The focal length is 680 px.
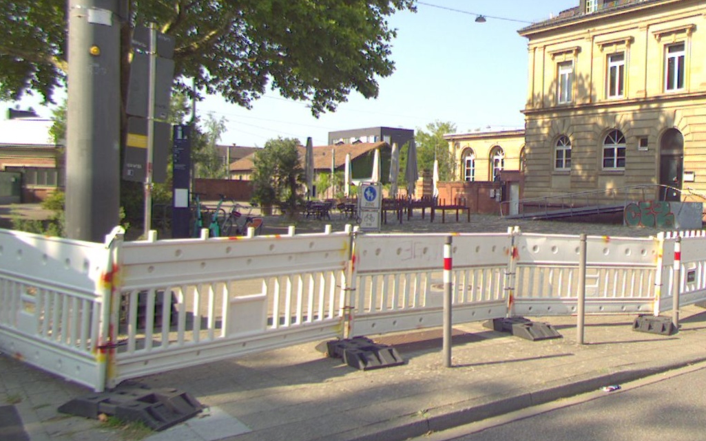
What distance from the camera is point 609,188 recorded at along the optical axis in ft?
107

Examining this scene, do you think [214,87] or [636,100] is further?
[214,87]

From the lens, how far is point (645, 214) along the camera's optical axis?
29062 millimetres

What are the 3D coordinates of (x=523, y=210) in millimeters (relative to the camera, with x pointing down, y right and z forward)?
(-579, 9789, 38271)

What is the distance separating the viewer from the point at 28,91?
1306 inches

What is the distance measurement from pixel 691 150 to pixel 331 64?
18059mm

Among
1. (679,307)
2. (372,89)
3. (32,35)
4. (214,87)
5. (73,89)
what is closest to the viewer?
(73,89)

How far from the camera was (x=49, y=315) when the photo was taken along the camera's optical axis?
529cm

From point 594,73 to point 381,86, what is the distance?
57.8 feet

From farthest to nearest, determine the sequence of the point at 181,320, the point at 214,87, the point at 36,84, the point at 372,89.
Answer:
the point at 214,87, the point at 36,84, the point at 372,89, the point at 181,320

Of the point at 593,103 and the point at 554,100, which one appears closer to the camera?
the point at 593,103

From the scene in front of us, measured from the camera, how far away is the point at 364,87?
20142 mm

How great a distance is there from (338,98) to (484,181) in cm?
1204

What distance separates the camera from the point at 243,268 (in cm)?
545

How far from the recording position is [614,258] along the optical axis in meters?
7.86

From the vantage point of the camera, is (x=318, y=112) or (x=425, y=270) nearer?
(x=425, y=270)

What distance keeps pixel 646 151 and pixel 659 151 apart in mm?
688

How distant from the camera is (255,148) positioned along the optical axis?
6292 cm

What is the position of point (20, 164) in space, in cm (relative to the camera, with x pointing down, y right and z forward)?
(-335, -2010, 4525)

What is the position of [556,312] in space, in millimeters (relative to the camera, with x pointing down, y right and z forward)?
(1024, 2365, 7686)

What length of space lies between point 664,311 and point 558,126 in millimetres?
28332

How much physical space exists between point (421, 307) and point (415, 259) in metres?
0.50

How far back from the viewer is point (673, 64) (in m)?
30.1
